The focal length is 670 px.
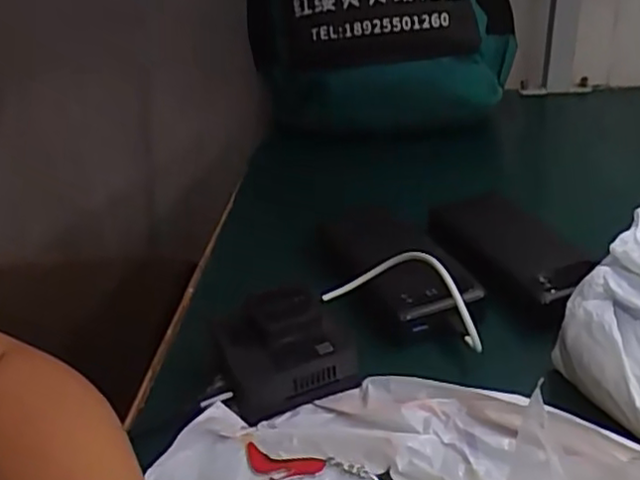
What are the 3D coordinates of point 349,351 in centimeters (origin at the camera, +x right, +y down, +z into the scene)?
(1.8, 6.9, 40.9)

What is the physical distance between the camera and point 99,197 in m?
1.11

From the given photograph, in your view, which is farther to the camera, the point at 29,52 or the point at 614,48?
the point at 29,52

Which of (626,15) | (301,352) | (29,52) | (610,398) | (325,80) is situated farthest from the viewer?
(29,52)

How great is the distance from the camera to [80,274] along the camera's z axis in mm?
933

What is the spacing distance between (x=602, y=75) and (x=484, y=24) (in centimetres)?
27.6

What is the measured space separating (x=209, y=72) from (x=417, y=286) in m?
0.62

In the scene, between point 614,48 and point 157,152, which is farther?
point 157,152

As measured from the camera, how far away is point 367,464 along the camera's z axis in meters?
0.36

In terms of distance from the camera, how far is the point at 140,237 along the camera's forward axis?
43.60 inches

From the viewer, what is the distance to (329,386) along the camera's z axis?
1.315 feet

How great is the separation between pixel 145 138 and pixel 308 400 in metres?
0.76

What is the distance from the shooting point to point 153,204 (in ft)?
3.57

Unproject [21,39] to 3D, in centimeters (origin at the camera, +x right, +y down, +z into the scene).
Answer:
(-45.5, -30.6, 101.5)

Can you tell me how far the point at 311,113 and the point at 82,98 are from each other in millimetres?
451

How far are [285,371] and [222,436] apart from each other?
0.05 metres

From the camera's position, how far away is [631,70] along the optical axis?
938 millimetres

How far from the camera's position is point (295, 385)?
391mm

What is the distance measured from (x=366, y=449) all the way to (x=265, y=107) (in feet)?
1.89

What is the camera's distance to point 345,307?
442mm

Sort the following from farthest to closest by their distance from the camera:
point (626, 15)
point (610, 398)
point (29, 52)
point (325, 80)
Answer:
point (29, 52), point (626, 15), point (325, 80), point (610, 398)

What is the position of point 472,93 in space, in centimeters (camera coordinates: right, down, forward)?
(17.3, -16.6, 75.3)

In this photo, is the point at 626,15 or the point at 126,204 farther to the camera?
the point at 126,204
